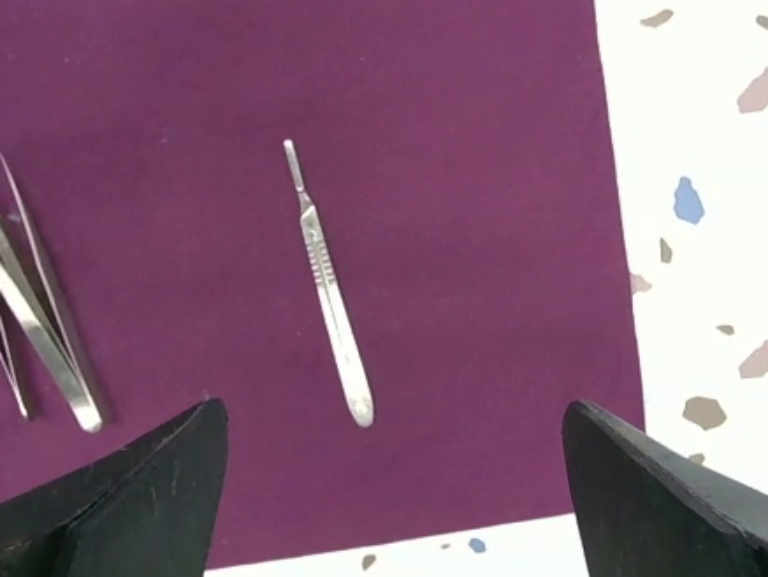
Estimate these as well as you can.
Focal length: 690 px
How far ahead of the fingertips, along the approach axis, is the cloth @ (137, 51)?
Roughly 20.3 cm.
how far till the fingertips are even with the thin silver instrument @ (354, 379)
Roughly 11.2 cm.
Exercise: find the lateral displacement from the fingertips to the thin silver instrument @ (354, 379).
Left 2.1 cm.
Give me the side offset to the cloth @ (137, 51), measured from the fingertips.
Left 11.3 cm.
